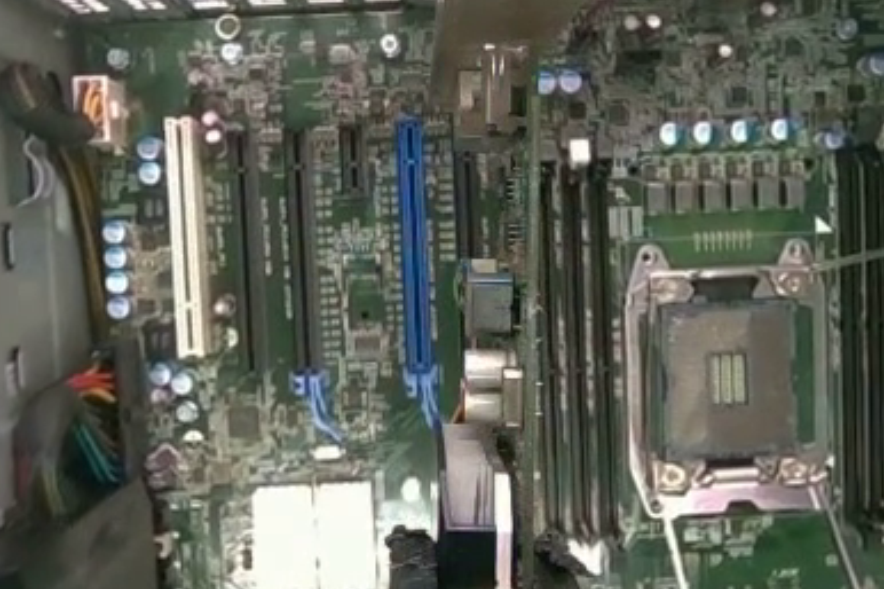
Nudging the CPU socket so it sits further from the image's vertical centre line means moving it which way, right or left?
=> Right.
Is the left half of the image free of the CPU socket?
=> Yes.
